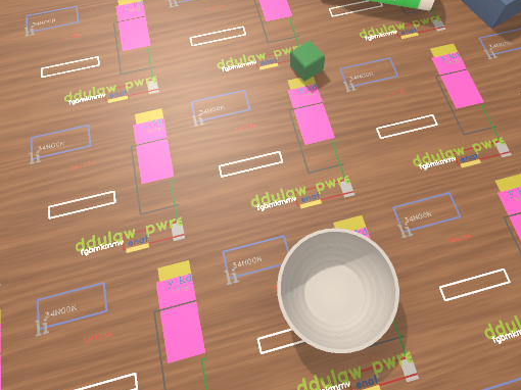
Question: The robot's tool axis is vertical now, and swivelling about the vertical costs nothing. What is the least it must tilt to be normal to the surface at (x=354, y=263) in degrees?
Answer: 43

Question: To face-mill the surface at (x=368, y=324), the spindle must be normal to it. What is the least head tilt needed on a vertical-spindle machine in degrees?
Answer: 54

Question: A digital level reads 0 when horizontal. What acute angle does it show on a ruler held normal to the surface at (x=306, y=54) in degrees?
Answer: 90

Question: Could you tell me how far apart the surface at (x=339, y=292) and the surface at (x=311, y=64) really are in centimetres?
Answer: 24

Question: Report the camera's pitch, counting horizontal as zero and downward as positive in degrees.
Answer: 70

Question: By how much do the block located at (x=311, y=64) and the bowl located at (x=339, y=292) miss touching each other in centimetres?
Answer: 18

